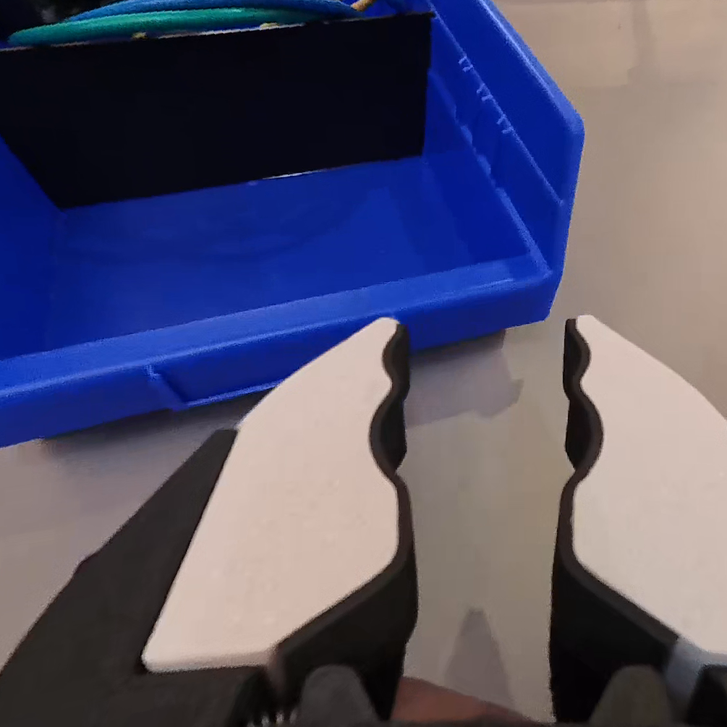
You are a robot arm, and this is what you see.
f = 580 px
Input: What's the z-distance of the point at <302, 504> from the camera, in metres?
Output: 0.08 metres
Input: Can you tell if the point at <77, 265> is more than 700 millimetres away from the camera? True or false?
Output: False
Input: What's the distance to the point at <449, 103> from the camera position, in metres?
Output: 0.27 metres
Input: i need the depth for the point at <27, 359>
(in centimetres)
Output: 20 centimetres
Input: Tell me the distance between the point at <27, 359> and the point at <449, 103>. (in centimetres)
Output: 20 centimetres
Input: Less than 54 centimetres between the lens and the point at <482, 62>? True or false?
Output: True
